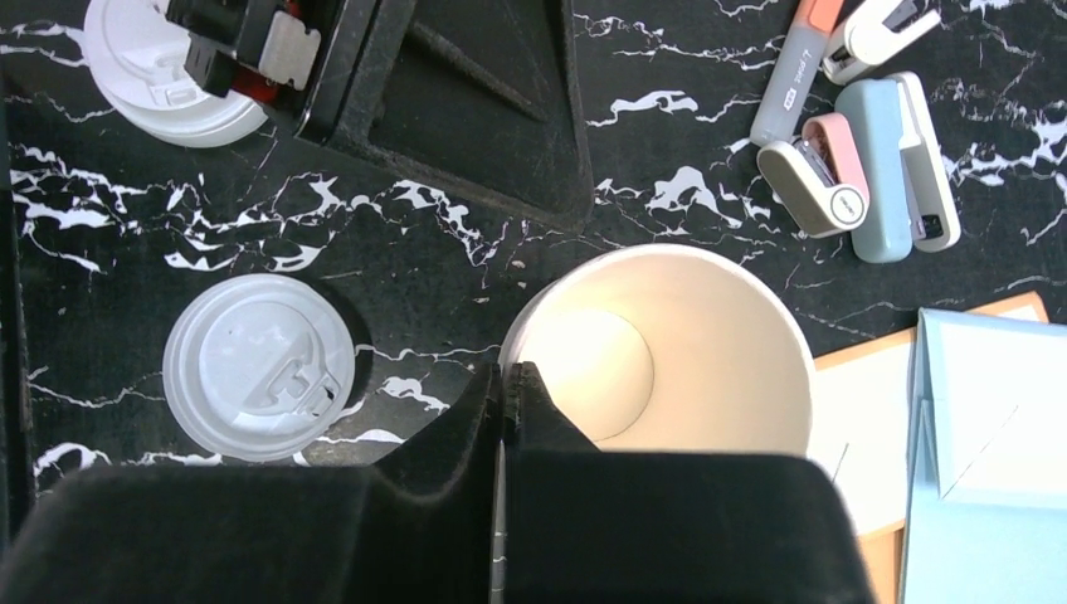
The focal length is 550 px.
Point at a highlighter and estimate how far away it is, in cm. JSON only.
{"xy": [787, 76], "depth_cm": 31.4}
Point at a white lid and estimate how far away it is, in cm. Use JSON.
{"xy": [261, 351], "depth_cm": 28.2}
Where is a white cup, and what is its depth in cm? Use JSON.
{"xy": [661, 339], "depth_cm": 19.8}
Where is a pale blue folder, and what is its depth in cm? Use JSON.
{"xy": [987, 424], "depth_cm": 30.9}
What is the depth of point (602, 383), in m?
0.21
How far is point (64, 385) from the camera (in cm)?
27.5
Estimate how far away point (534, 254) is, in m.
0.31
